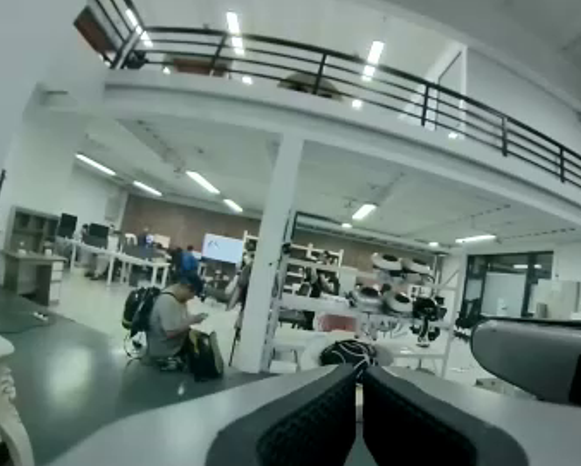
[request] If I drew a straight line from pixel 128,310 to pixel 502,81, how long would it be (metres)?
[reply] Around 5.13 meters
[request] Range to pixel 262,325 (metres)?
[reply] Around 2.31 meters
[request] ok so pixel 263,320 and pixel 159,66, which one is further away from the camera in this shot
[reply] Pixel 159,66
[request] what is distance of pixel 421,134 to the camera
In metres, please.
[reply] Around 2.26 meters
